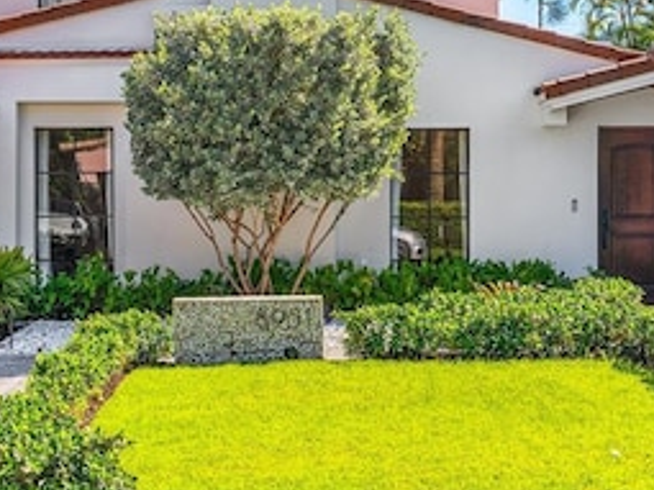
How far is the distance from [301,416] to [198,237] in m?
6.00

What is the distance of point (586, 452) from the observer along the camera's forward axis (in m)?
7.99

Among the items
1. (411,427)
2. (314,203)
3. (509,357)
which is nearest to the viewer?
(411,427)

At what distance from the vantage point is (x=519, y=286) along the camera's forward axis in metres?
13.5

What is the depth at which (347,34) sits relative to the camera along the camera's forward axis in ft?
40.6

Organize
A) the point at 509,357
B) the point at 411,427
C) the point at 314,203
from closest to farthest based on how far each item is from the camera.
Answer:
the point at 411,427, the point at 509,357, the point at 314,203

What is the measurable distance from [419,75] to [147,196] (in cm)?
385

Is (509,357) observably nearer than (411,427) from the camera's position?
No

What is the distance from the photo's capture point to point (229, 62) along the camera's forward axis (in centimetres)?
1206

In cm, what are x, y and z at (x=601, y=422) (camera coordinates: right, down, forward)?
(210, 134, 884)

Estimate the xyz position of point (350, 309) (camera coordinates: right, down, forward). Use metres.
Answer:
(0.28, 0.77, 13.95)

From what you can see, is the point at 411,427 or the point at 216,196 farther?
the point at 216,196

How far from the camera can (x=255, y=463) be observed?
778 cm

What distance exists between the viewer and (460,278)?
13.9 meters

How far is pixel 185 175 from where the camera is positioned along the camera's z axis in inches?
488

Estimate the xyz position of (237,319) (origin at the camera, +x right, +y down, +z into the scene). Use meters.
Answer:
(-0.93, 0.75, 11.65)

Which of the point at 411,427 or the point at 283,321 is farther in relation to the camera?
the point at 283,321

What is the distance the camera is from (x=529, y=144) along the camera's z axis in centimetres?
1463

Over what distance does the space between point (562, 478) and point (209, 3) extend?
9.10 m

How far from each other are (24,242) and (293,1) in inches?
187

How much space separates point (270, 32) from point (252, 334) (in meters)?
3.27

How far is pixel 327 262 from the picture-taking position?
1469 centimetres

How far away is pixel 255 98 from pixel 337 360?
2.95 m
